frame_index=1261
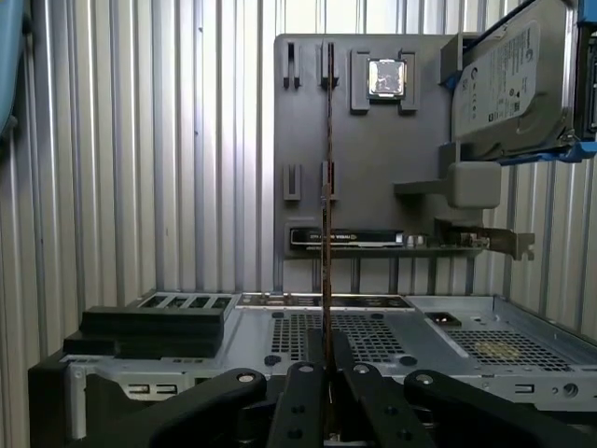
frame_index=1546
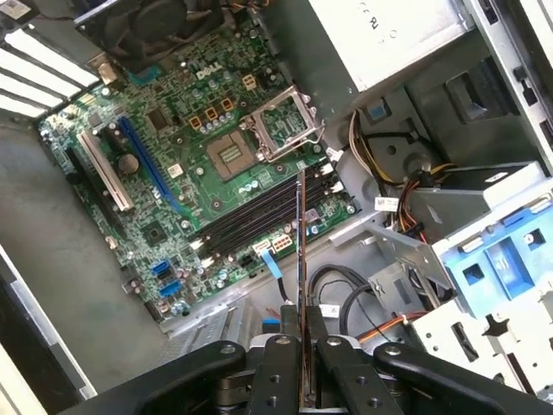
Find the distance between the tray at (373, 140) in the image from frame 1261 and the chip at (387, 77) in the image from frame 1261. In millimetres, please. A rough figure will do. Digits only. 58
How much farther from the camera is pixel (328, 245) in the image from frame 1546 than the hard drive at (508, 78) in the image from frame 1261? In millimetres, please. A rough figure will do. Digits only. 110
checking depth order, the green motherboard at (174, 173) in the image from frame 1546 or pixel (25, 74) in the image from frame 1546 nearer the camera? pixel (25, 74) in the image from frame 1546
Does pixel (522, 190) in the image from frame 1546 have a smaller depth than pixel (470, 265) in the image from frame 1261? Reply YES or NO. YES
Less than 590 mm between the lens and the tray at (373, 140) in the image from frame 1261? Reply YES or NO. YES
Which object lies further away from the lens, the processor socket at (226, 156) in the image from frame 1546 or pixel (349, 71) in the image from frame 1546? processor socket at (226, 156) in the image from frame 1546
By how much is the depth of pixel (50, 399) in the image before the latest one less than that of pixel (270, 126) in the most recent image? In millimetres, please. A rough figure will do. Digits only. 148
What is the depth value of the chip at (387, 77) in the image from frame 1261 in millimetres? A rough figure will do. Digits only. 340
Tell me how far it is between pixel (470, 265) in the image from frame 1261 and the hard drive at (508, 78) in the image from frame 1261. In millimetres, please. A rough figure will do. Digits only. 186
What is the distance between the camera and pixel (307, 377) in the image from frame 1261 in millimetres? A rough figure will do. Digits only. 108
